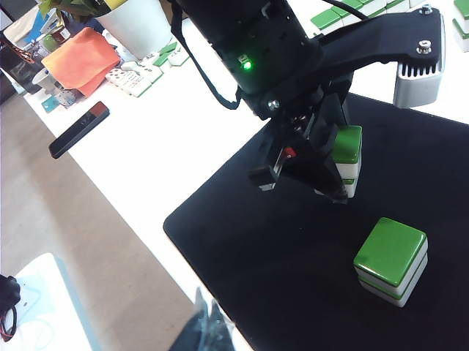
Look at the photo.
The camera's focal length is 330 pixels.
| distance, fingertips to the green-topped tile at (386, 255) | 17.5 centimeters |
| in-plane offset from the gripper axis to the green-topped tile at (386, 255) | 10.8 centimeters to the right, then 8.6 centimeters down |
